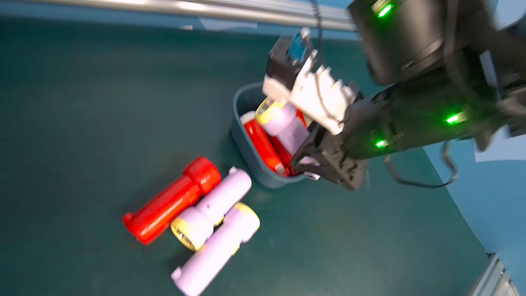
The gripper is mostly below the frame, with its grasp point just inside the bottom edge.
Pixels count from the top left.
<question>Distance from the jaw tips to the blue-grey plastic tub @ (242, 143) along the approach axis? Measure in centimeters. A rough figure will do.</question>
<answer>approximately 27cm</answer>
<question>The gripper needs to line up with the blue-grey plastic tub @ (242, 143); what side-to-side move does that take? Measure in centimeters. A rough figure will do.</question>
<answer>left: 8cm</answer>
